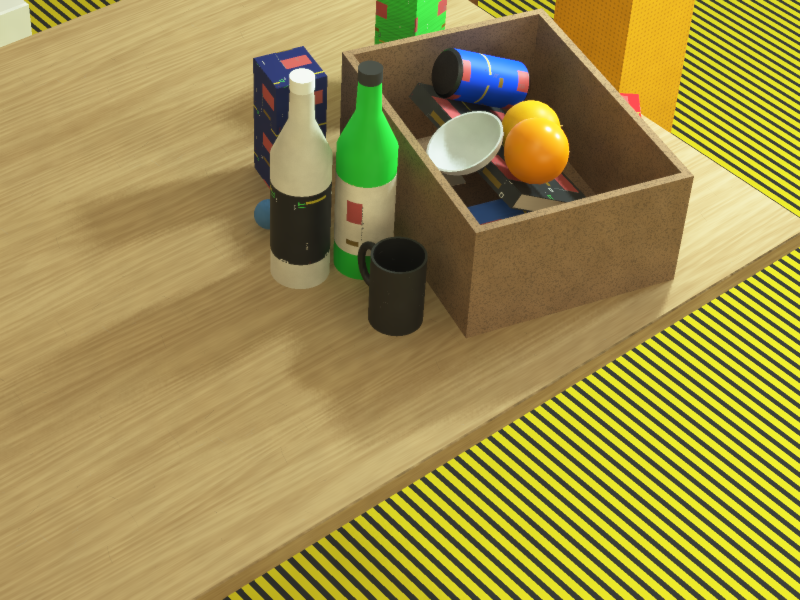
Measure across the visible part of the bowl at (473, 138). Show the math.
Real size: about 9.9 cm
Endpoints: (435, 164), (500, 121)
Size in the image = sqrt((500 - 435)^2 + (164 - 121)^2) = 78 px
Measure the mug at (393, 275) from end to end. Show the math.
Real size: about 12.1 cm
Endpoints: (393, 237), (393, 335)
Size in the image = 335 - 237 = 98 px
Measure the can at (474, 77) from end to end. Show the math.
Real size: about 13.3 cm
Endpoints: (432, 69), (528, 89)
Size in the image = sqrt((528 - 432)^2 + (89 - 69)^2) = 98 px
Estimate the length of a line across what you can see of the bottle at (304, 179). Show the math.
Real size: about 7.4 cm
Endpoints: (270, 179), (331, 179)
Size in the image = 331 - 270 = 61 px
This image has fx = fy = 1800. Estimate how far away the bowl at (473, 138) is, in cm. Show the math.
Depth = focal length * real size / size in the image = 1800 * 9.9 / 78 = 228.5 cm
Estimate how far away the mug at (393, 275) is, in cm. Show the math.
Depth = focal length * real size / size in the image = 1800 * 12.1 / 98 = 222.2 cm
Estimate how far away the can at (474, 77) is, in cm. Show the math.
Depth = focal length * real size / size in the image = 1800 * 13.3 / 98 = 244.3 cm
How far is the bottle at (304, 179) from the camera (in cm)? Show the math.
Depth = focal length * real size / size in the image = 1800 * 7.4 / 61 = 218.4 cm
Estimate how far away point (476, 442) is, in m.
2.130
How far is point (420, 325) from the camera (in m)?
2.238
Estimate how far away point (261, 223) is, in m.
2.345
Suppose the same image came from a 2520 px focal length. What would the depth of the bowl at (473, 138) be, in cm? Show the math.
Depth = focal length * real size / size in the image = 2520 * 9.9 / 78 = 319.8 cm
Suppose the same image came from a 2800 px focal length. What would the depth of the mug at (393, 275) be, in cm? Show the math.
Depth = focal length * real size / size in the image = 2800 * 12.1 / 98 = 345.7 cm
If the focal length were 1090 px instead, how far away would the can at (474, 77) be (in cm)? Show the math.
Depth = focal length * real size / size in the image = 1090 * 13.3 / 98 = 147.9 cm
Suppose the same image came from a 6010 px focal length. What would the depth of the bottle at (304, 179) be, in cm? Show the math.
Depth = focal length * real size / size in the image = 6010 * 7.4 / 61 = 729.1 cm
